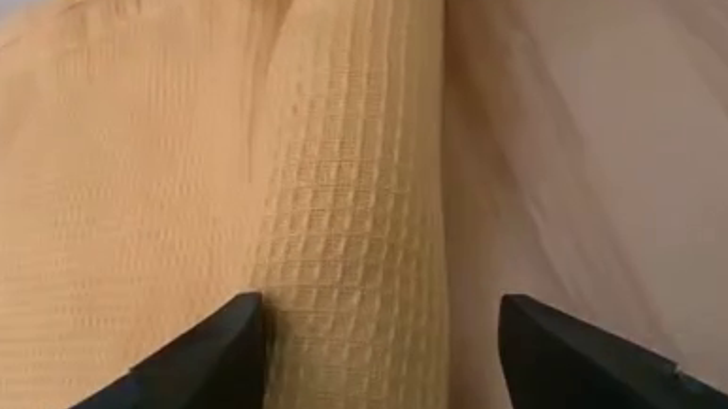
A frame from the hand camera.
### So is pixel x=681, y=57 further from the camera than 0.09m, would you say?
Yes

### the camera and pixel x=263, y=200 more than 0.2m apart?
No

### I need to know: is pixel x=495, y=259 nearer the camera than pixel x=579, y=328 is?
No

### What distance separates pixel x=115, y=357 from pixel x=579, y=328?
Around 0.143m

